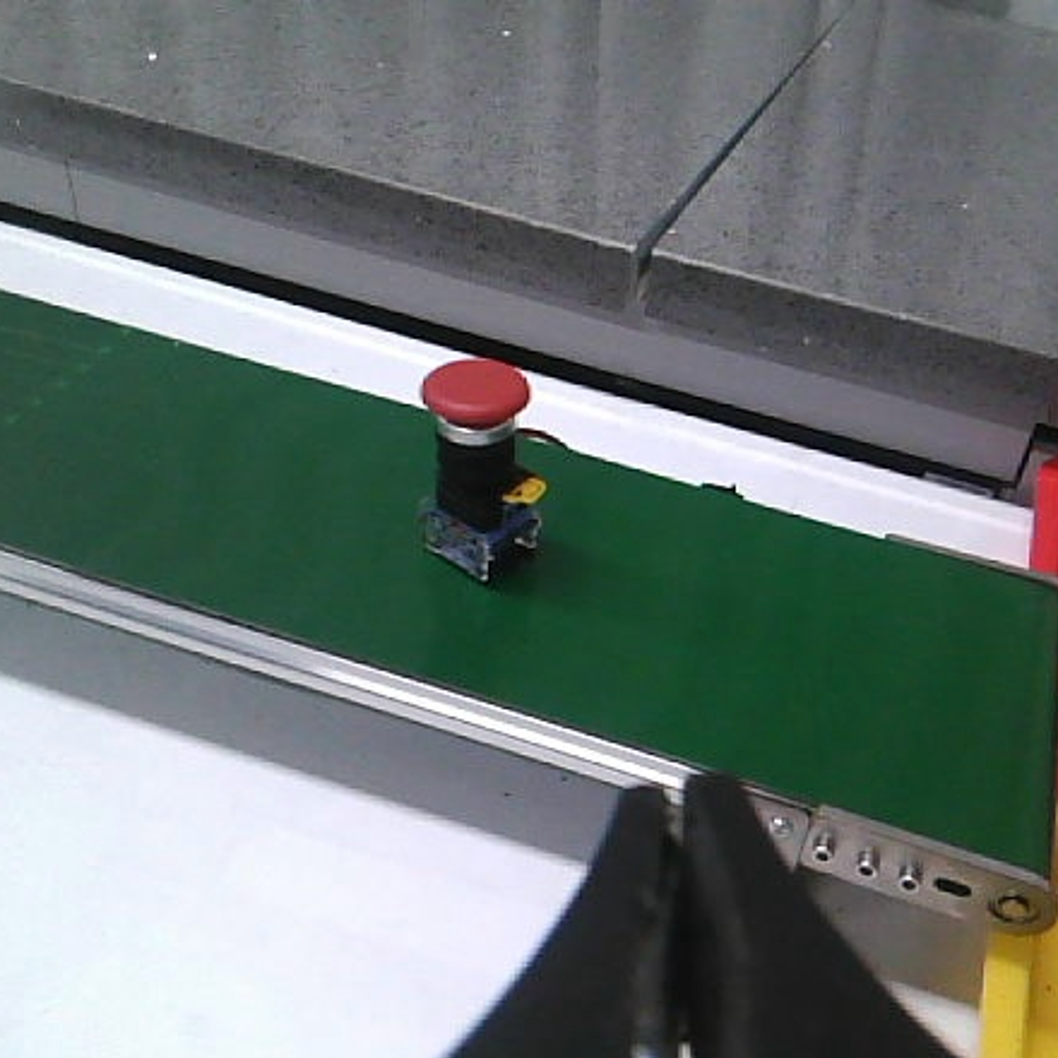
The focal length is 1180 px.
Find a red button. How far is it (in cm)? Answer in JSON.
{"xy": [477, 395], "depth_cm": 41.2}
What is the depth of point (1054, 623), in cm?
46.5
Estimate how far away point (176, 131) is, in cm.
66.8
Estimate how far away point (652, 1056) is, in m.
0.07
